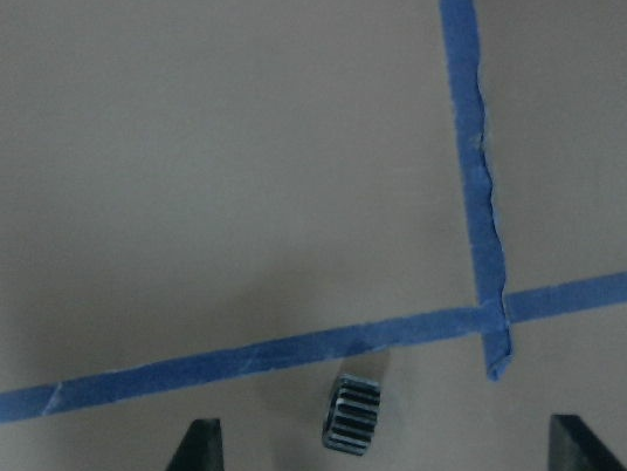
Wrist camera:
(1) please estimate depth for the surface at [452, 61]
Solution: That's 0.151 m.
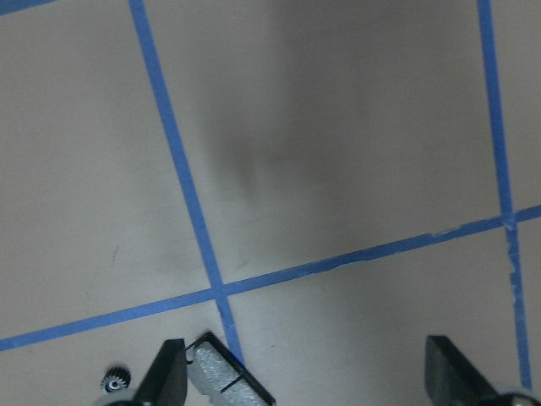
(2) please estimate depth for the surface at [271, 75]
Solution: That's 0.284 m.
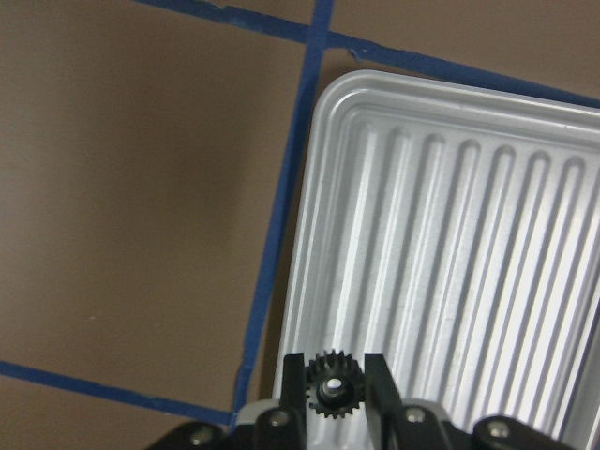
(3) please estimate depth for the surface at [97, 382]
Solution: That's 0.280 m.
